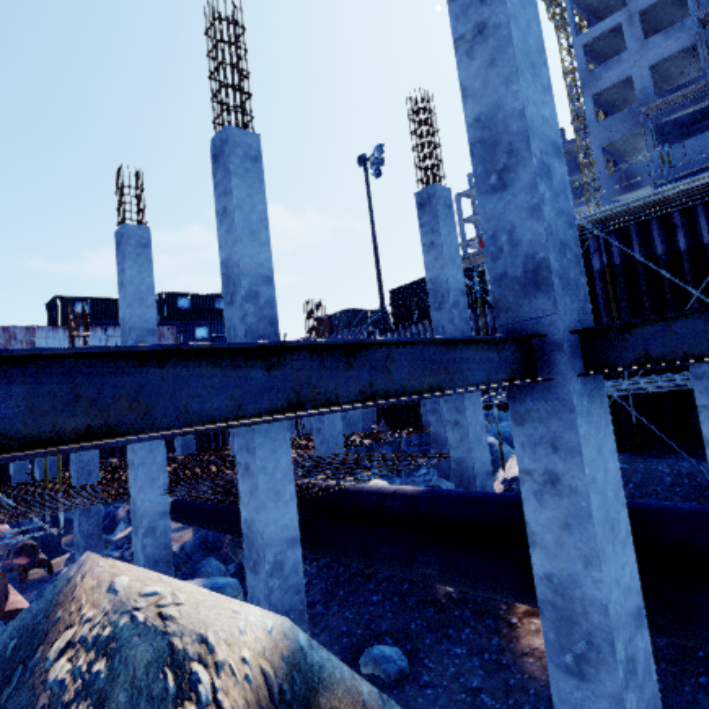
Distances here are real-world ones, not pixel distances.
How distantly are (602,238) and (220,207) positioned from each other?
9.55 m

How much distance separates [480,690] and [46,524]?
1193cm

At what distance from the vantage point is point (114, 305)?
38.0 m

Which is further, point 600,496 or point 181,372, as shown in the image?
point 600,496

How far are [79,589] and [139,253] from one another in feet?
31.6

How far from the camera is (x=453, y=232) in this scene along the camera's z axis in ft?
38.2

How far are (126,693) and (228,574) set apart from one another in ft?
36.5

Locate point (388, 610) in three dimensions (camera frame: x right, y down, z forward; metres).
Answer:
(0.65, 4.57, 9.67)

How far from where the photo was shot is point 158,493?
38.7ft

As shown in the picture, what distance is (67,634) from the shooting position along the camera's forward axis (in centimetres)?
367

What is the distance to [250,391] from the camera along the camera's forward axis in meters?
2.57

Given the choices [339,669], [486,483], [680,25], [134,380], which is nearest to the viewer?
[134,380]

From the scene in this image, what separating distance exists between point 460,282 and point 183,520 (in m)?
9.94

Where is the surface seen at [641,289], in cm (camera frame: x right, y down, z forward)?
(704, -162, 1229)

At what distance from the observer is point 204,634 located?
3.51m

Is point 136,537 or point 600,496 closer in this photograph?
point 600,496

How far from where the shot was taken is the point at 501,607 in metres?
9.12

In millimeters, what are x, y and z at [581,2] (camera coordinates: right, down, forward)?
(17667, -27450, 37962)

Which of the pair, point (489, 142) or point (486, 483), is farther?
point (486, 483)

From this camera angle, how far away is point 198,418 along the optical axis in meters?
2.39

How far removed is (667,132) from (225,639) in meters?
17.7

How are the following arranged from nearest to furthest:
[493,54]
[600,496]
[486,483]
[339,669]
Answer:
[339,669] → [600,496] → [493,54] → [486,483]

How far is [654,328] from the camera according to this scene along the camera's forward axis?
150 inches
